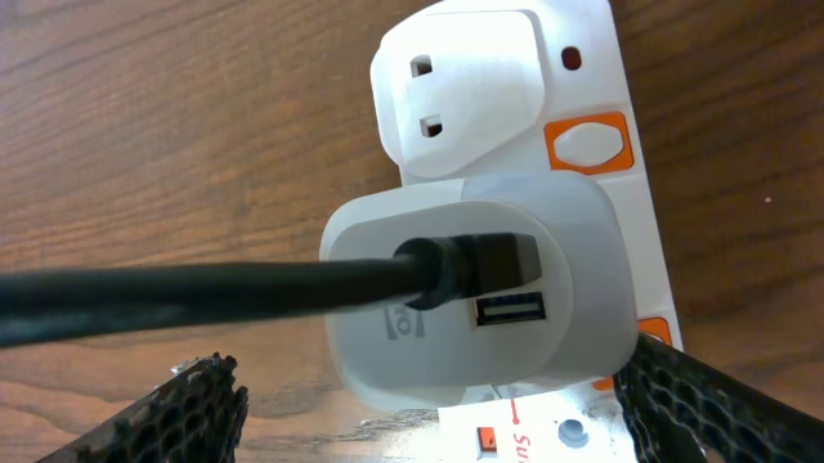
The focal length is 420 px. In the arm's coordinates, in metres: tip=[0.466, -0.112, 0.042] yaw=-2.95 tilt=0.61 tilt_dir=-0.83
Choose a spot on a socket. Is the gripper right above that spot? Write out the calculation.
Socket: at (605, 77)
Spot straight below the gripper: (407, 382)
Error right in the picture ~ 0.045 m
Error up in the picture ~ 0.076 m
Picture right, in the arm's axes = (cos(yaw), sin(yaw)) = (cos(-2.95), sin(-2.95)) = (-0.982, -0.190)
Picture up, in the arm's axes = (-sin(yaw), cos(yaw)) = (0.190, -0.982)
Move = error right * picture right + error up * picture up = 0.045 * (-0.982, -0.190) + 0.076 * (0.190, -0.982) = (-0.030, -0.083) m
Target = tip + move = (0.466, -0.112) + (-0.030, -0.083) = (0.436, -0.195) m
Length of the move = sqrt((-0.030)**2 + (-0.083)**2) = 0.088 m
Lined up (within 0.02 m)? 0.088 >= 0.02, so no
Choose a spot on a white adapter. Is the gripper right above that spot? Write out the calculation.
White adapter: at (577, 270)
Spot straight below the gripper: (407, 382)
Error right in the picture ~ 0.037 m
Error up in the picture ~ 0.026 m
Picture right, in the arm's axes = (cos(yaw), sin(yaw)) = (cos(-2.95), sin(-2.95)) = (-0.982, -0.190)
Picture up, in the arm's axes = (-sin(yaw), cos(yaw)) = (0.190, -0.982)
Move = error right * picture right + error up * picture up = 0.037 * (-0.982, -0.190) + 0.026 * (0.190, -0.982) = (-0.031, -0.033) m
Target = tip + move = (0.466, -0.112) + (-0.031, -0.033) = (0.435, -0.145) m
Length of the move = sqrt((-0.031)**2 + (-0.033)**2) = 0.045 m
Lined up (within 0.02 m)? 0.045 >= 0.02, so no
